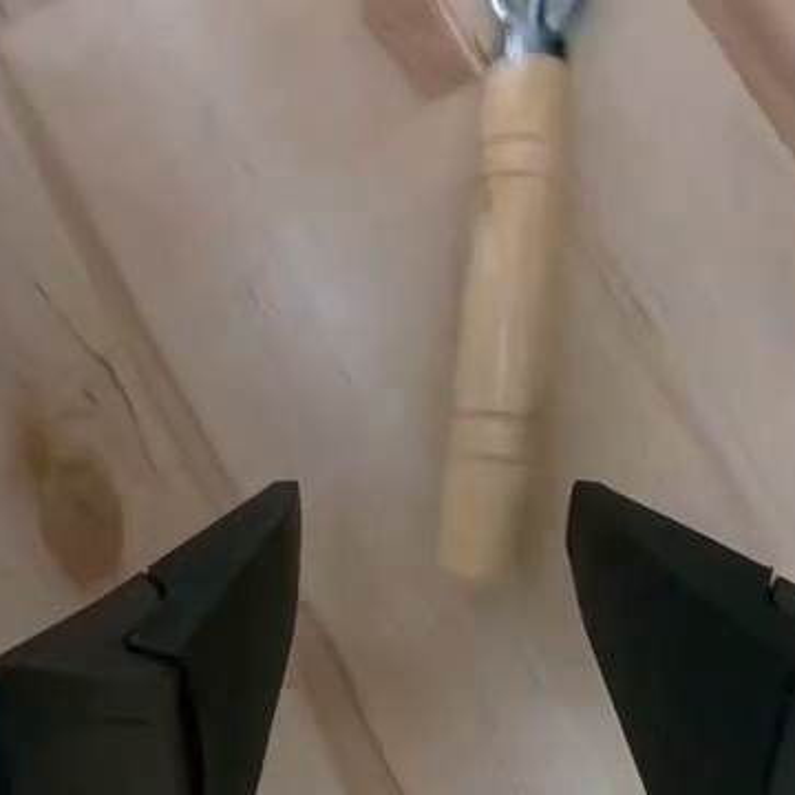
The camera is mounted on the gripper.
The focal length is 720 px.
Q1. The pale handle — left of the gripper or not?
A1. No.

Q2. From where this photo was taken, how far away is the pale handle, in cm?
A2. 13.7 cm, roughly.

